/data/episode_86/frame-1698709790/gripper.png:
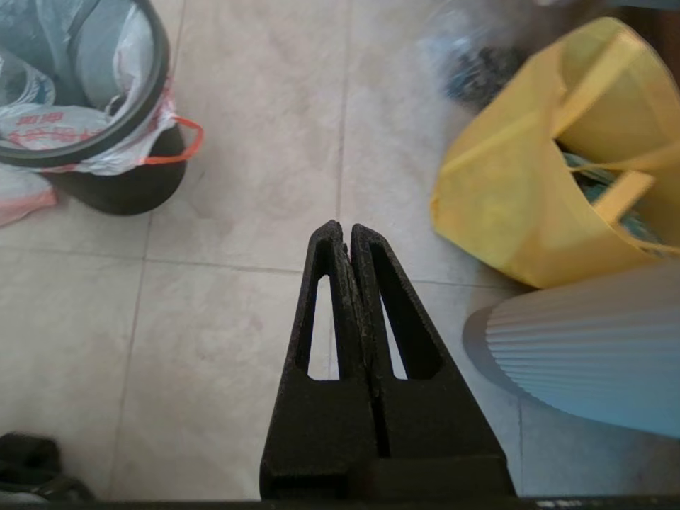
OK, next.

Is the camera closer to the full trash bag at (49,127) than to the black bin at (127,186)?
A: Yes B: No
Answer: A
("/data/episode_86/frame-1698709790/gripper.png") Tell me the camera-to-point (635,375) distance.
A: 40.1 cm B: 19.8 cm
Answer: A
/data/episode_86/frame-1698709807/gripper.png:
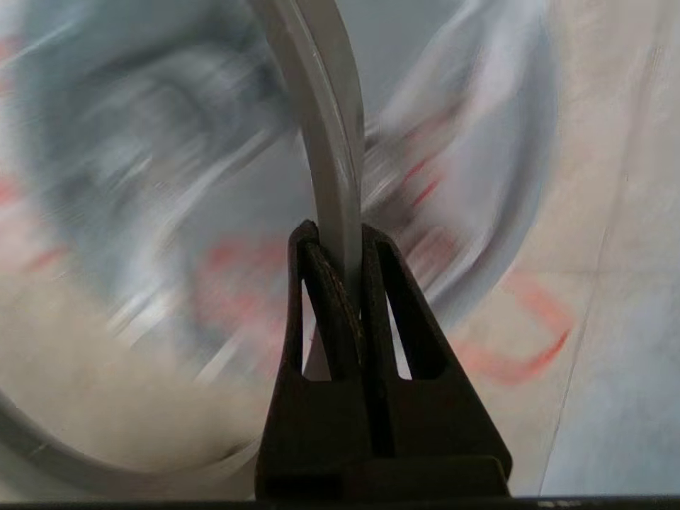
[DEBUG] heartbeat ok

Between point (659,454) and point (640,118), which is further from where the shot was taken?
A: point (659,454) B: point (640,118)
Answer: A
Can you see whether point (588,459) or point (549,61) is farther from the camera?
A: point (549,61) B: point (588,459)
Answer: B
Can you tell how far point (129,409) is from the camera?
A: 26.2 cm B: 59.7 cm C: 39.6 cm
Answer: B
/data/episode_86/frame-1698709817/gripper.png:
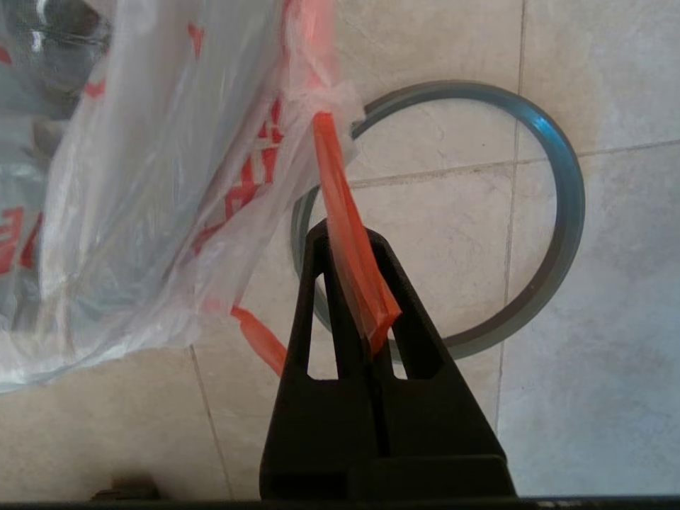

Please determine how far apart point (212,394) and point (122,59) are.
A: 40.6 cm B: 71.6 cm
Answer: A
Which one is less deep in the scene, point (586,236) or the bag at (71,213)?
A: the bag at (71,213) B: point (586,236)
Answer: A
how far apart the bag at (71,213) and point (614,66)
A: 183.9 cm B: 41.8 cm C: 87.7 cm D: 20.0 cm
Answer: B
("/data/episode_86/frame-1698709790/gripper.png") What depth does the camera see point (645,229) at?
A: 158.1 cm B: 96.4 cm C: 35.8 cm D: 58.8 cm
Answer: D
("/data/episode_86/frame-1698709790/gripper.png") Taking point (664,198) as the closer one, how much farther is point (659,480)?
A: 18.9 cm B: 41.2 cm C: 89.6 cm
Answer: A
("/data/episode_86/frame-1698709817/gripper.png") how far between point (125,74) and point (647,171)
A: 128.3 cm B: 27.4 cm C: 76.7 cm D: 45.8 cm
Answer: D
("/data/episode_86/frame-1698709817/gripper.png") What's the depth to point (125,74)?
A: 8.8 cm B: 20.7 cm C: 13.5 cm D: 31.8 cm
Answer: A
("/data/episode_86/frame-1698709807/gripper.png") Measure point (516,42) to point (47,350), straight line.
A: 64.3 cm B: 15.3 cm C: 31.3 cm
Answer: A
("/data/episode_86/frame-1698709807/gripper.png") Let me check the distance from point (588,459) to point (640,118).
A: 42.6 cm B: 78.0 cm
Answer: A
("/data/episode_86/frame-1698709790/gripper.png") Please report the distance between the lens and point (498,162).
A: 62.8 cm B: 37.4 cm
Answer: A
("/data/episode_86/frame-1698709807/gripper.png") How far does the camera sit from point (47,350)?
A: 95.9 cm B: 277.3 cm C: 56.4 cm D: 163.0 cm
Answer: C
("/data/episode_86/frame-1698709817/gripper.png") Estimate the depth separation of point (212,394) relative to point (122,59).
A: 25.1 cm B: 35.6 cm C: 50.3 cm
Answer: B
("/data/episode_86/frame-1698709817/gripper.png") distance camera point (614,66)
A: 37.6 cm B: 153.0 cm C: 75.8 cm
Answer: A
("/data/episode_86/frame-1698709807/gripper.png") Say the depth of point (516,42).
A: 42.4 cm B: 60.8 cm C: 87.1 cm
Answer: A
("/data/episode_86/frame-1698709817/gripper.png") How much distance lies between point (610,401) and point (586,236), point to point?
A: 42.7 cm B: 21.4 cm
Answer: B
